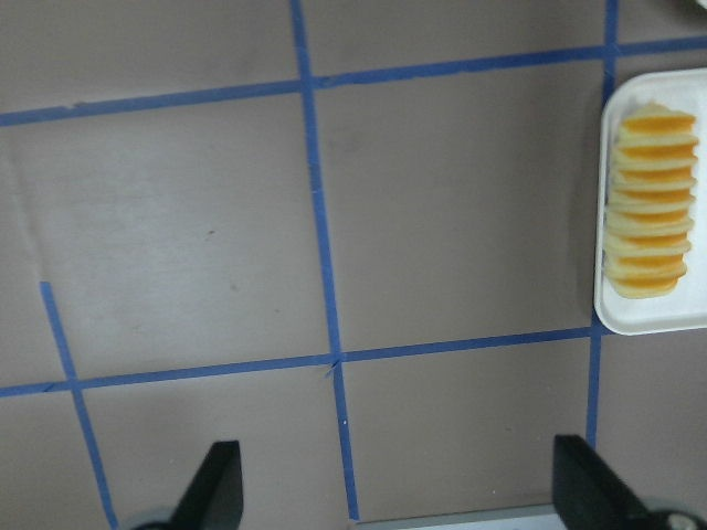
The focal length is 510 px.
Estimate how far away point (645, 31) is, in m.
0.40
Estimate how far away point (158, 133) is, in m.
0.41
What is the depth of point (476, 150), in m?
0.42
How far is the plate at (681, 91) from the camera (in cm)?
43.7
